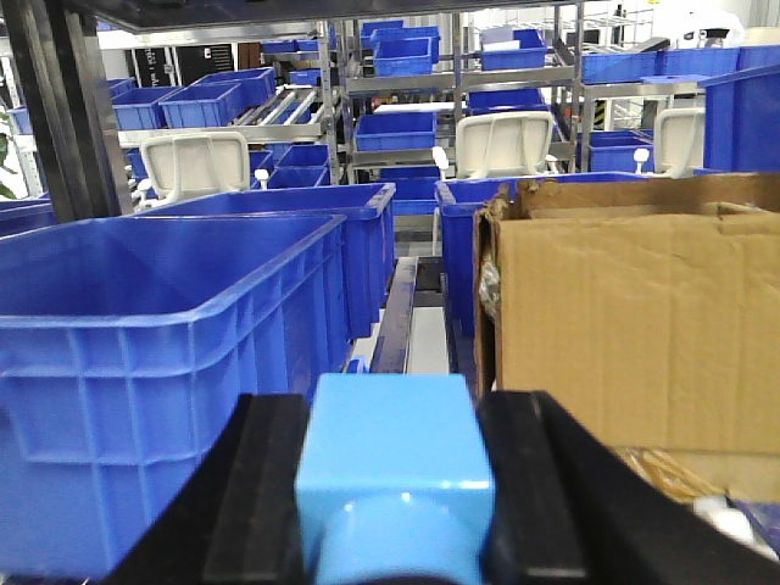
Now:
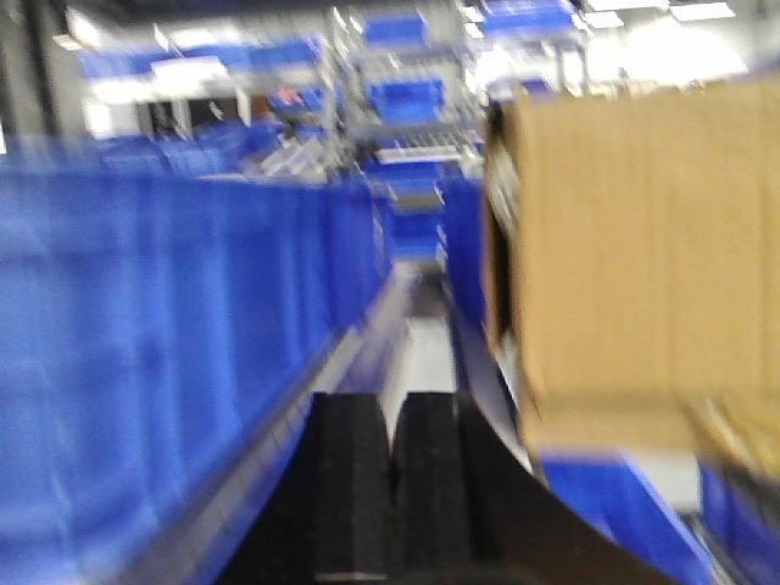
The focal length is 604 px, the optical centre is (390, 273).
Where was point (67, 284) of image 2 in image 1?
[203, 387]
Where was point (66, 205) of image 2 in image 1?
[204, 339]
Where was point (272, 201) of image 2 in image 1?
[308, 257]
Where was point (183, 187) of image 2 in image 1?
[260, 288]
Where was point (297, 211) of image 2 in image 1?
[323, 251]
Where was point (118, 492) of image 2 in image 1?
hidden
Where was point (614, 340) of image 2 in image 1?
[567, 397]
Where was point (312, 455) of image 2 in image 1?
on the gripper
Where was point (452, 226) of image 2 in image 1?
[448, 247]
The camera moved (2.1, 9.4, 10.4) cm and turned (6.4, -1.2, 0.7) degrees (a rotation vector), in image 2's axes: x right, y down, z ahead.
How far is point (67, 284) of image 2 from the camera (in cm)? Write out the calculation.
Same point in image 1: (203, 387)
Lens distortion: small
Corrected for the turn = (203, 387) rotated by (-6.4, 1.2, -0.7) degrees = (214, 460)
Parallax in y = 460 − 284 = 176 px
Pixels from centre = 460 − 273 = 187 px
Depth = (focal length × move down − pixels from centre × move ahead) / parallax = (604 × 9.4 − 187 × 10.4) / 176 = (5677.6 − 1944.8) / 176 = 3732.8 / 176 = 21.2 cm
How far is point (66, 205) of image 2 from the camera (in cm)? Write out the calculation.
Same point in image 1: (204, 339)
Lens distortion: small
Corrected for the turn = (204, 339) rotated by (-6.4, 1.2, -0.7) degrees = (216, 410)
Parallax in y = 410 − 205 = 205 px
Pixels from centre = 410 − 273 = 137 px
Depth = (focal length × move down − pixels from centre × move ahead) / parallax = (604 × 9.4 − 137 × 10.4) / 205 = (5677.6 − 1424.8) / 205 = 4252.8 / 205 = 20.7 cm
